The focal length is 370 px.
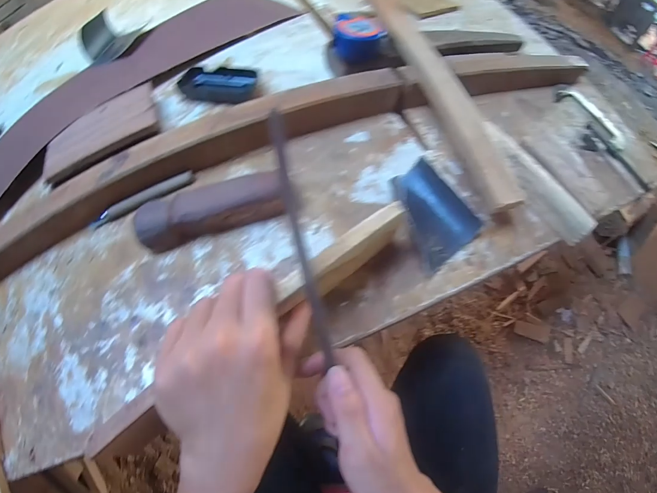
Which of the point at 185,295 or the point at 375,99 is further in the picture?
the point at 375,99

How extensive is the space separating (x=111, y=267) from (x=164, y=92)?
0.245 metres

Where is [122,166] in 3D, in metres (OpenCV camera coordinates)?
(-0.210, -0.085, 0.326)

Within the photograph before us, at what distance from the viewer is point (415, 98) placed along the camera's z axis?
426 mm

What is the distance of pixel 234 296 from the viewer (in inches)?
8.56

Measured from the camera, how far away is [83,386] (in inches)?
10.87

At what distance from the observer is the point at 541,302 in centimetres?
106.8

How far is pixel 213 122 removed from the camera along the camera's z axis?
0.356 m

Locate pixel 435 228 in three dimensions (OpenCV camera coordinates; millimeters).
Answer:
(104, -19, 351)

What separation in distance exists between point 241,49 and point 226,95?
113 mm

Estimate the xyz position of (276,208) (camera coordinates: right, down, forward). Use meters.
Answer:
(-0.051, -0.038, 0.358)

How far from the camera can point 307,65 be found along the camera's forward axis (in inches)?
18.81

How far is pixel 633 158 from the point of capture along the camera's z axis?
0.430 meters

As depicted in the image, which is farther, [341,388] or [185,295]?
[185,295]

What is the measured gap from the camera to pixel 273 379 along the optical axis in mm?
210

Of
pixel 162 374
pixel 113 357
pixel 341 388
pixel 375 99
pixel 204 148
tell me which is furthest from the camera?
pixel 375 99

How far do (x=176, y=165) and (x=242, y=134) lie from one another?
0.077m

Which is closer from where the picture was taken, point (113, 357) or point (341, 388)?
point (341, 388)

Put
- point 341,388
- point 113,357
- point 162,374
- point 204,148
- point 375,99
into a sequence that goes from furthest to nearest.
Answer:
point 375,99, point 204,148, point 113,357, point 341,388, point 162,374

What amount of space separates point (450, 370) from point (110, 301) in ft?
1.426

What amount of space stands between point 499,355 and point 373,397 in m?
0.951

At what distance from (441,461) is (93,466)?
3.335 ft

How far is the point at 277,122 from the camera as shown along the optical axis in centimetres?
37.8
